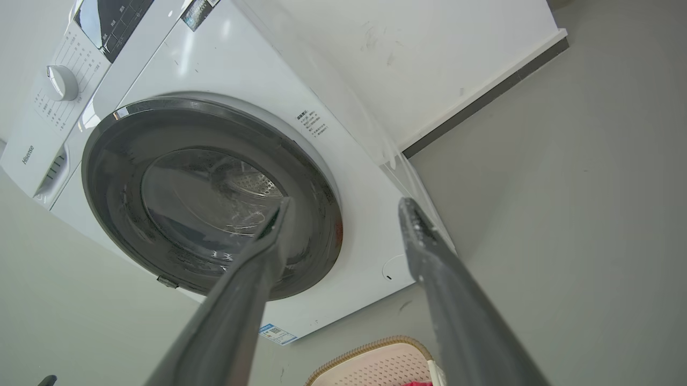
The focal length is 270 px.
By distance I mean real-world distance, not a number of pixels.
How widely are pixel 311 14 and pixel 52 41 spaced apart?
0.705 metres

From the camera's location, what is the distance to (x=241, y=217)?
62.3 cm

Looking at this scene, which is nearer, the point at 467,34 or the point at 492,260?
the point at 492,260

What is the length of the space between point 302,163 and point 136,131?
26.4 centimetres

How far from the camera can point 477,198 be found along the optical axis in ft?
2.525

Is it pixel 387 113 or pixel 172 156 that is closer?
pixel 172 156

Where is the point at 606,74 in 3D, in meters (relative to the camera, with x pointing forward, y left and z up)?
(0.732, -0.763, 0.332)

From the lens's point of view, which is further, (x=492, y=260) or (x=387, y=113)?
(x=387, y=113)

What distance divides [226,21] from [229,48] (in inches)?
1.36

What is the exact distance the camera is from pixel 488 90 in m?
1.014

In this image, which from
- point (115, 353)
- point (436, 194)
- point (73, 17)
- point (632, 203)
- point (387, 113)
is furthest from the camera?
point (115, 353)

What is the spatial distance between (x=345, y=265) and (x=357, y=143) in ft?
1.040

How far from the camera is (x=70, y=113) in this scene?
437 millimetres

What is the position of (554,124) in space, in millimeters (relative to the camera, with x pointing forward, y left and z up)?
(750, -611, 186)

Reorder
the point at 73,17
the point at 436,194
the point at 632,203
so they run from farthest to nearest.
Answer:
1. the point at 436,194
2. the point at 632,203
3. the point at 73,17

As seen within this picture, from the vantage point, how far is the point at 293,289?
0.619m

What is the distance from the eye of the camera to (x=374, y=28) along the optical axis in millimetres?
908

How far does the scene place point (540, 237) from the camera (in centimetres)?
57.4

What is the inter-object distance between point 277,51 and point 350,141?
178 mm

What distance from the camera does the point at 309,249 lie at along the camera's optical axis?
54.7cm

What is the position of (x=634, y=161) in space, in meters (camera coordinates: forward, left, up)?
(0.535, -0.618, 0.058)

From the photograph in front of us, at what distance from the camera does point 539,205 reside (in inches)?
24.48

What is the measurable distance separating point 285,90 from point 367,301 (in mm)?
581
